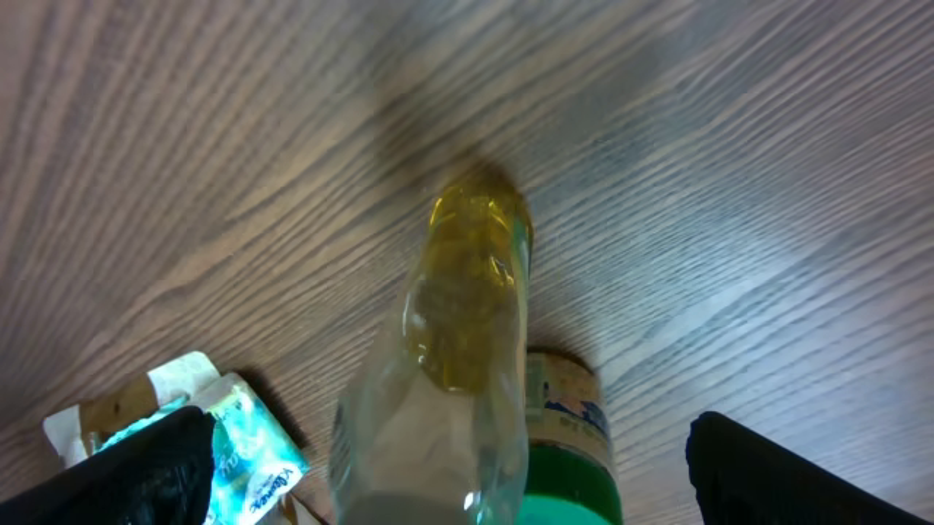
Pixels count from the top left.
How far is it from the fingertips to the green-lidded jar located at (x=574, y=446), in centimeters? 10.3 centimetres.
